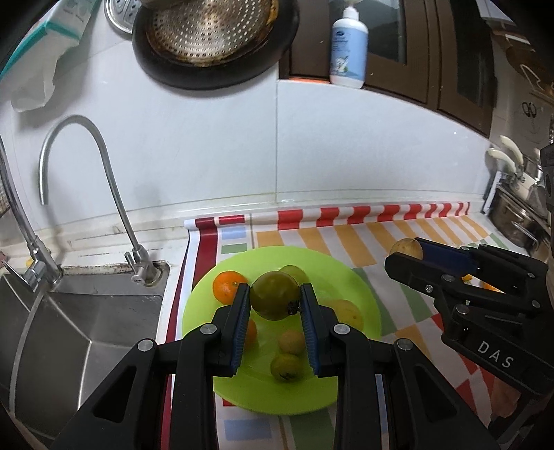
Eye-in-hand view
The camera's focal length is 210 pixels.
Find the depth of the smooth green fruit at pixel x=275, y=294. In m, please.
=> 0.109
How far is point x=303, y=249 from me, looking through this camera in m?
=> 0.301
What's the depth of point x=157, y=327 in this frame in m?
=> 0.228
Check whether the distance from the camera to point x=335, y=158 exceeds 0.8 m. Return a boolean.
=> False
Need depth of point x=354, y=245 from the camera. In m, please.
=> 0.340
What's the length of the vector from the smooth green fruit at pixel x=275, y=294 to point x=417, y=124 in m?
=> 0.418
